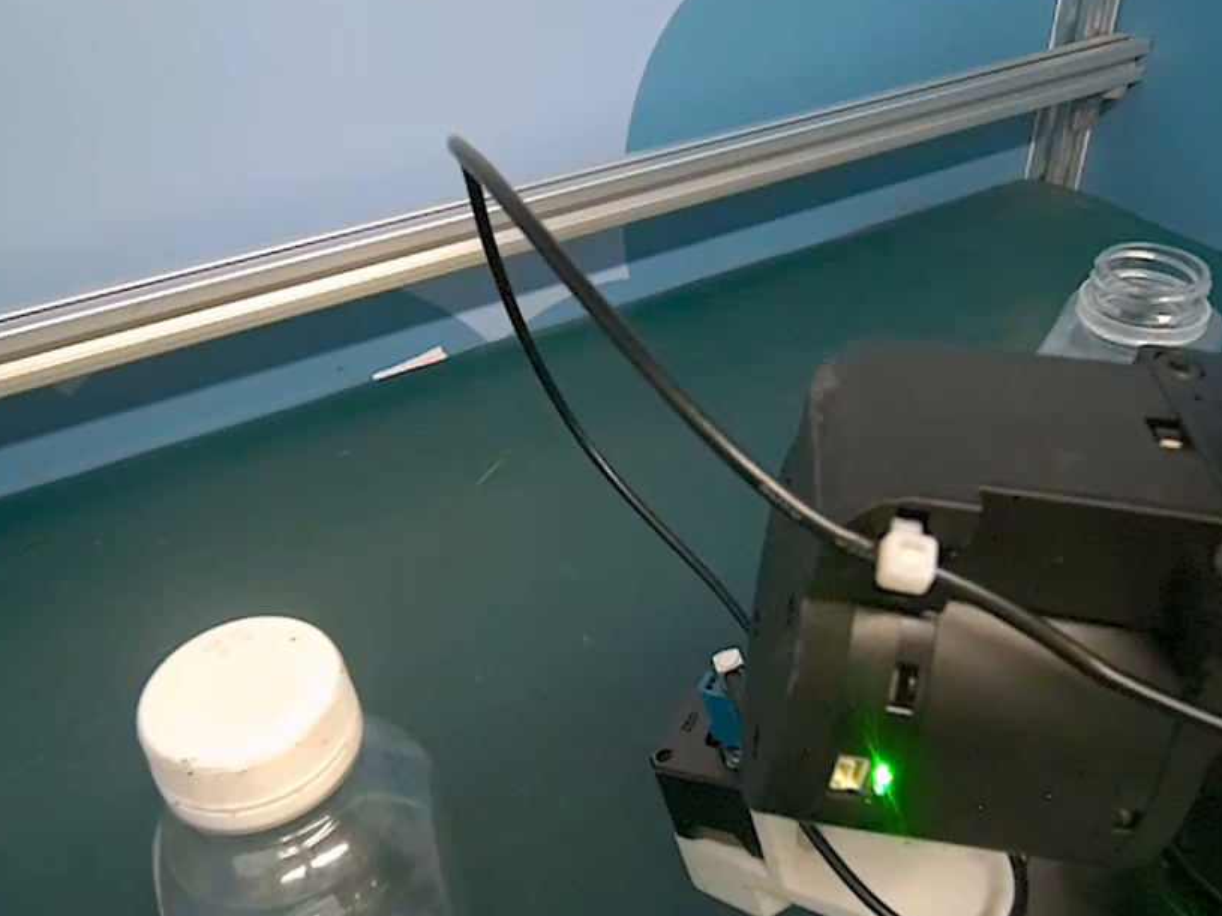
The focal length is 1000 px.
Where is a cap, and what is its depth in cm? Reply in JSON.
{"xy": [245, 700], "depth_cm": 17.8}
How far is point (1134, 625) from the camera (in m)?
0.133
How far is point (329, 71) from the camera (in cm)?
53.4
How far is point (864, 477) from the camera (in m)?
0.131
